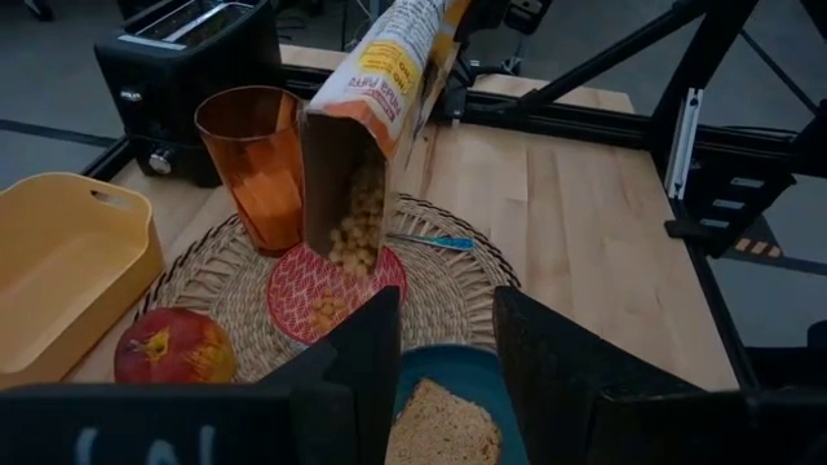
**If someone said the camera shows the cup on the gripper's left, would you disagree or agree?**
agree

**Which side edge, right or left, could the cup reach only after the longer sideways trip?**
right

